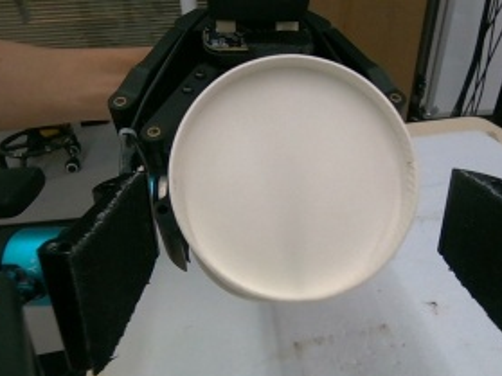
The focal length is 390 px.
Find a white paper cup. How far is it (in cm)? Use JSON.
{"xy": [292, 166], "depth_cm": 9.6}
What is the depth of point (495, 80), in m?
1.560
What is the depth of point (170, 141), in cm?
15.2
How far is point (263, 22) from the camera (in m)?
0.180
